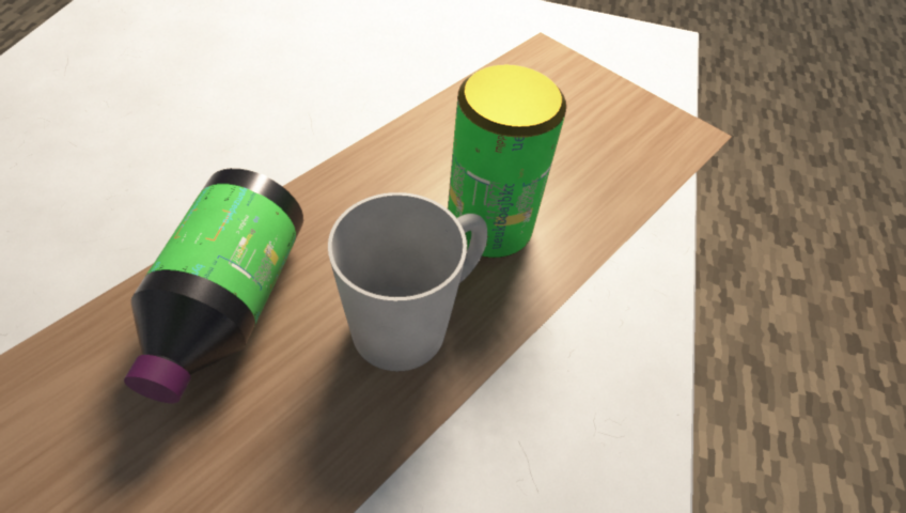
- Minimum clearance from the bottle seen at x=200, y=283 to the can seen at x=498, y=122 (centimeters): 10.1
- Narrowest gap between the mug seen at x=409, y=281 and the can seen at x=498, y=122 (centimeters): 1.8
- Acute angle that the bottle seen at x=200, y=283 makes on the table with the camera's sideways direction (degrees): 79
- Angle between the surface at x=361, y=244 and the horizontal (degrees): 86
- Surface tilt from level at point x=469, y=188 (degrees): 90
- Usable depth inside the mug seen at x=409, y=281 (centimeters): 8.4
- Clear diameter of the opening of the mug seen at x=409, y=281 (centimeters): 7.0
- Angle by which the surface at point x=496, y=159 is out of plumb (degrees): 0
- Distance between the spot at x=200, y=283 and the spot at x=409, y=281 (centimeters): 13.1
